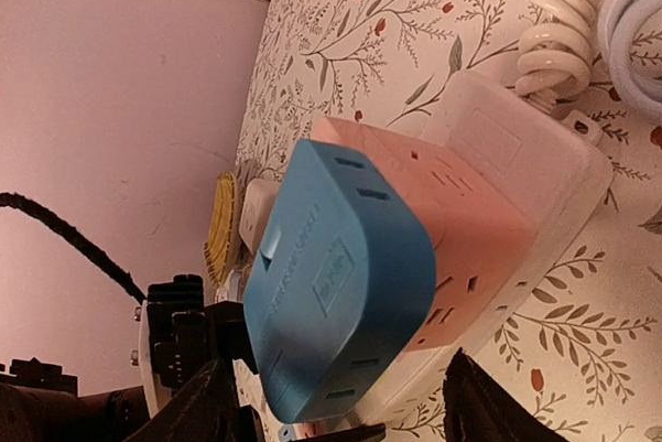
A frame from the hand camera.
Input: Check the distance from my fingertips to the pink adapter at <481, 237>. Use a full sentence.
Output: The pink adapter at <481, 237> sits 55 mm from the gripper's fingertips.
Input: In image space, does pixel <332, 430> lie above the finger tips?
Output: No.
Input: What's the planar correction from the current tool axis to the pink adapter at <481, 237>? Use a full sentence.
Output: To center the pink adapter at <481, 237> on the tool axis, the gripper moves 40 mm right and 33 mm up.
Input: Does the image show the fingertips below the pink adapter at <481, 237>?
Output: Yes.
